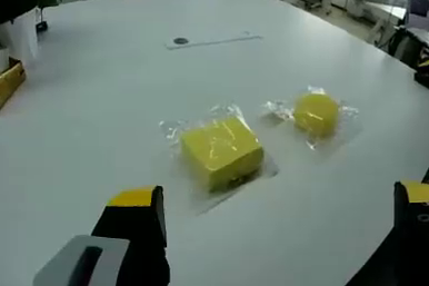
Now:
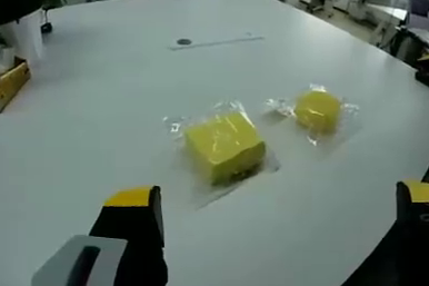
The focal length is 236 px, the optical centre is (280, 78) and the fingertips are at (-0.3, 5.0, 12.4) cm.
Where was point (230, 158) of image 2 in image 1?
[228, 164]
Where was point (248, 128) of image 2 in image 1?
[245, 133]
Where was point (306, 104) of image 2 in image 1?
[304, 107]
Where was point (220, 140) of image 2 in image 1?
[217, 146]
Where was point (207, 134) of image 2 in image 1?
[204, 139]
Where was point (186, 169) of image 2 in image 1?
[183, 176]
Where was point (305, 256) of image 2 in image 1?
[304, 262]
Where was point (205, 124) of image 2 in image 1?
[202, 129]
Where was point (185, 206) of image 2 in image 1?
[185, 212]
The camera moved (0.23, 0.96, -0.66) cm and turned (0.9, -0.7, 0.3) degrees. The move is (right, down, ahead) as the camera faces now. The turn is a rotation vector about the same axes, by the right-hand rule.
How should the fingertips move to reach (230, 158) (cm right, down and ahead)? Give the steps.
Match in image 1: (228, 164)
Lens distortion: too large to triangulate
Depth ≈ 25.7 cm
Right of the camera ≈ -5.7 cm
Down from the camera ≈ 9.2 cm
From the fingertips = (right, down, depth) − fingertips = (-5.7, 9.2, 25.7) − (-0.3, 5.0, 12.4) = (-5.4, 4.2, 13.3) cm
If I closed now, would that point be between the fingertips? no
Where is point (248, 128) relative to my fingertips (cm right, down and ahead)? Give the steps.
Match in image 1: (245, 133)
Lens distortion: small
Corrected for the turn = (245, 133) rotated by (-0.9, 0.7, -0.3) degrees = (248, 137)
Parallax in y = 137 − 128 = 9 px, too small to triangulate
Depth ≈ 30.7 cm
Right of the camera ≈ -4.3 cm
Down from the camera ≈ 6.6 cm
From the fingertips = (right, down, depth) − fingertips = (-4.3, 6.6, 30.7) − (-0.3, 5.0, 12.4) = (-4.0, 1.6, 18.3) cm
If I closed now, would that point be between the fingertips? no
